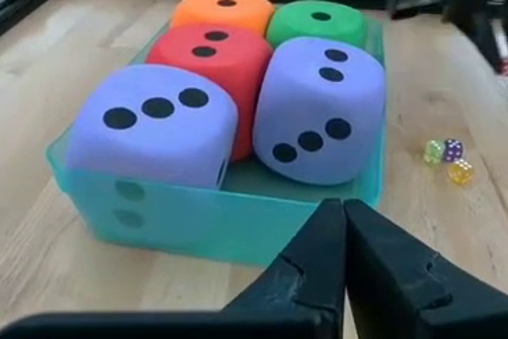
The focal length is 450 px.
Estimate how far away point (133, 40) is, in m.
0.50
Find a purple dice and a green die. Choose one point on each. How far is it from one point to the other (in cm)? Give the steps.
Purple dice: at (321, 95), depth ≈ 28.6 cm
Green die: at (306, 18), depth ≈ 37.5 cm
Gap in the image plane ≈ 7.2 cm
Depth gap = 37.5 − 28.6 = 8.9 cm
Distance = √(gap in the image plane² + depth gap²) = √(7.2² + 8.9²) = 11.4 cm
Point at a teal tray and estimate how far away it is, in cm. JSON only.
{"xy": [232, 225], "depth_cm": 24.8}
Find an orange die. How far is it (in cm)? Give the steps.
Position in the image: (235, 7)
Opposite edges: (178, 5), (271, 15)
Apparent span = √((271 − 178)² + (15 − 5)²) = 94 px
True span ≈ 7.8 cm
Depth = focal length × true span / apparent span = 450 × 7.8 / 94 = 37.3 cm
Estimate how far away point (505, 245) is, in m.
0.30
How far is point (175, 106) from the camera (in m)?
0.26
